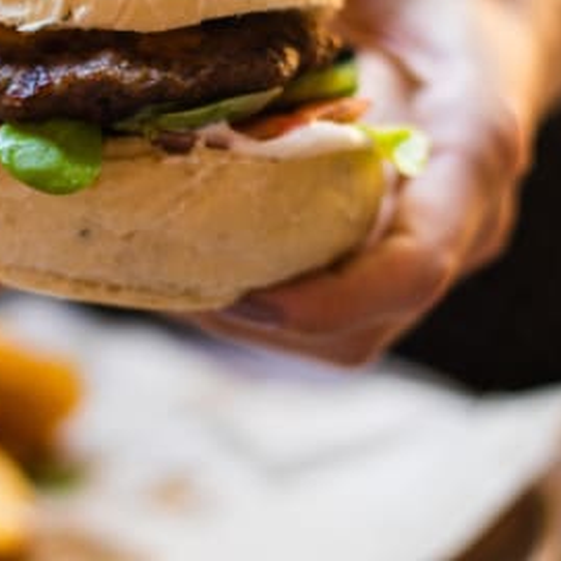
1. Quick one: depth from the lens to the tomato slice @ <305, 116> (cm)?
About 43.6 centimeters from the camera.
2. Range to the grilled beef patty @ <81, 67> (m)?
Its depth is about 0.417 meters.
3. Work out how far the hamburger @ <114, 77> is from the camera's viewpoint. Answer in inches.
I'd say 16.3 inches.
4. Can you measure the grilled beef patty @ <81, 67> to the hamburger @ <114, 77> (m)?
It's about 0.007 meters.
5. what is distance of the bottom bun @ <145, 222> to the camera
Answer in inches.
16.7 inches from the camera.
